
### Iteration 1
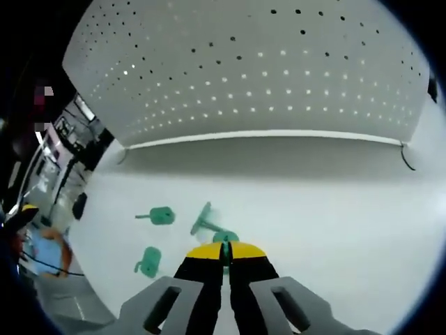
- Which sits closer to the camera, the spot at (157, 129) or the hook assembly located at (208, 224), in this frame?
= hook assembly located at (208, 224)
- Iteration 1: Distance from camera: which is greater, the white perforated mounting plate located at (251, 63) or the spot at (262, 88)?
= spot at (262, 88)
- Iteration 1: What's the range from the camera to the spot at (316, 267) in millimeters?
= 104

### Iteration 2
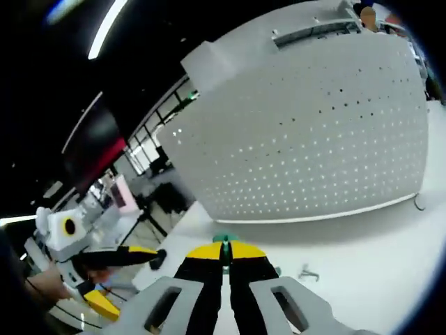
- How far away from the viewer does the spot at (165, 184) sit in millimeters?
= 2574
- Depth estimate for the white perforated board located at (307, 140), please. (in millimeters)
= 234
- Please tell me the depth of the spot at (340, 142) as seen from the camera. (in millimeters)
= 203
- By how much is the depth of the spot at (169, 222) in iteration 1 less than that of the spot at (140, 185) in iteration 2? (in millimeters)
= 4415
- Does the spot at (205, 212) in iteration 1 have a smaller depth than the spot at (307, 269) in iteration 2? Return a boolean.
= true
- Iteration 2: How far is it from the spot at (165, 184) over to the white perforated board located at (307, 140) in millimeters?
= 2679
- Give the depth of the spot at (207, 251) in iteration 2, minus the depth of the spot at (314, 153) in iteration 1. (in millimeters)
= -90
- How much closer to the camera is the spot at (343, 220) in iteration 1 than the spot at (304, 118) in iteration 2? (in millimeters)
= 97
